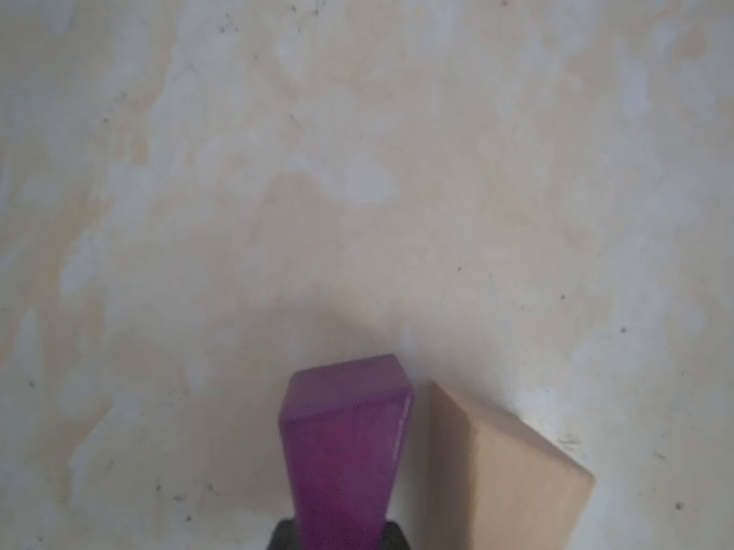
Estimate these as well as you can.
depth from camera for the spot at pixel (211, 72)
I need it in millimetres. 91 millimetres.
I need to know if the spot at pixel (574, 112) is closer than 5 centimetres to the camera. No.
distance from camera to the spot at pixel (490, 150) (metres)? 0.103 metres.
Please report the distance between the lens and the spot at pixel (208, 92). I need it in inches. 3.6 inches.
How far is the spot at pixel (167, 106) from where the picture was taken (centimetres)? 9.0 centimetres.
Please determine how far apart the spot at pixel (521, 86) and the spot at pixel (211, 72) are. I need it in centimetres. 7.1 centimetres.
